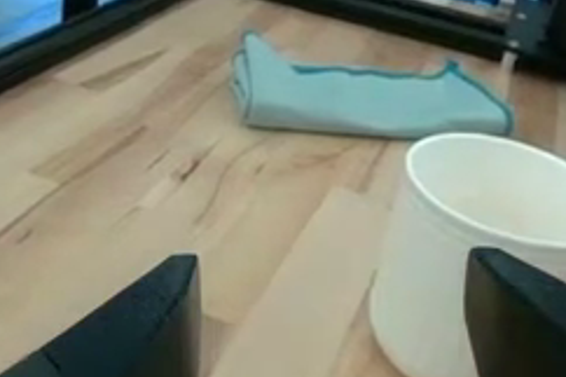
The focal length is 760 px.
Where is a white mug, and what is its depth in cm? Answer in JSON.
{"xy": [494, 193], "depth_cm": 33.2}
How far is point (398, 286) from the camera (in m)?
0.316
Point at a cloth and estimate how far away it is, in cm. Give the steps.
Position in the image: (323, 99)
Endpoints: (233, 77), (513, 116)
Apparent size = √((513 − 233)² + (116 − 77)²) = 283 px
Physical size ≈ 21.1 cm
Distance = focal length × physical size / apparent size = 760 × 21.1 / 283 = 56.7 cm
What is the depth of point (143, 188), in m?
0.431
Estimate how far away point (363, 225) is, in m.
0.435
